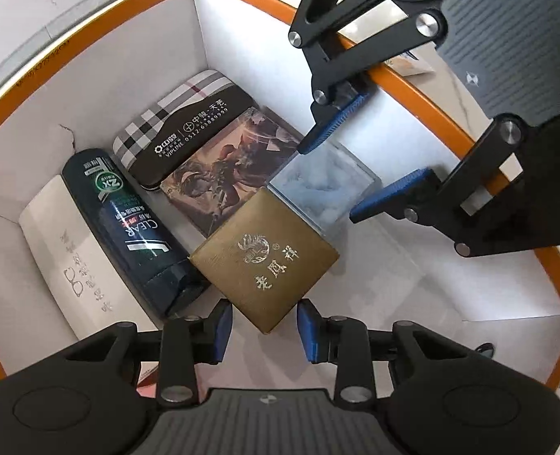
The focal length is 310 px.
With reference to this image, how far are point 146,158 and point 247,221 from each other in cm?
10.0

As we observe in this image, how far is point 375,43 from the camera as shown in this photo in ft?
0.282

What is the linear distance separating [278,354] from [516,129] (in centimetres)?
17.0

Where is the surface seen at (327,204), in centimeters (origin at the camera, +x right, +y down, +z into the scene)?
(2.7, -1.3, 17.2)

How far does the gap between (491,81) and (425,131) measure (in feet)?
0.194

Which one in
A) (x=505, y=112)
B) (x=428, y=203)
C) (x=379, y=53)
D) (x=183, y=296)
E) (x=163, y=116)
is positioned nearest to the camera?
(x=505, y=112)

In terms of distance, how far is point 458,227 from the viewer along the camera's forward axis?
11.7 centimetres

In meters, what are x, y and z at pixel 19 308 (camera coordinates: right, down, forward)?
(-0.171, 0.052, 0.140)

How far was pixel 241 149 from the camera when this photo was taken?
192mm

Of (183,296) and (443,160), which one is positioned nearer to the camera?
(443,160)

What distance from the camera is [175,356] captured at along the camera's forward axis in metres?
0.075

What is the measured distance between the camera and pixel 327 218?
0.170 m

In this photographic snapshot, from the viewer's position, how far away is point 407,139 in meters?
0.134

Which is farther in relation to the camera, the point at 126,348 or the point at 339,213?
the point at 339,213

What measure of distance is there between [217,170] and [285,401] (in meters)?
0.156

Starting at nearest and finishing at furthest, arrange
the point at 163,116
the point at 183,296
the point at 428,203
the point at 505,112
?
the point at 505,112 → the point at 428,203 → the point at 183,296 → the point at 163,116

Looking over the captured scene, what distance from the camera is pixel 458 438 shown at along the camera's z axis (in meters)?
0.040

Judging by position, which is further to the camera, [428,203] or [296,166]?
[296,166]

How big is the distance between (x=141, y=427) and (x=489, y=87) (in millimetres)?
118

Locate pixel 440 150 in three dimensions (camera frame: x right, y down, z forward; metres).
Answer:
(0.073, -0.035, 0.121)

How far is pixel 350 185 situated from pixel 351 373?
0.123m

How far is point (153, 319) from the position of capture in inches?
6.22

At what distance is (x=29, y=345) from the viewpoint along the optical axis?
13.1cm
